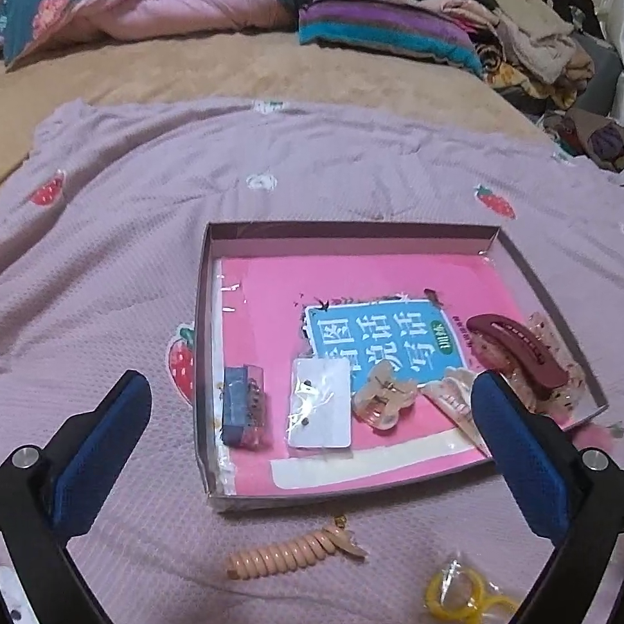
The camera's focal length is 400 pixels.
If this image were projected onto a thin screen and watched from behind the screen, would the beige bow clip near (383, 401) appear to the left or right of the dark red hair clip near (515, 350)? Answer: right
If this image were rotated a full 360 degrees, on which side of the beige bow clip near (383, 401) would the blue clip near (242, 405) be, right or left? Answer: left
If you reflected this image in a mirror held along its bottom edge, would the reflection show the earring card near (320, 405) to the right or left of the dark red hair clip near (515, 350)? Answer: left
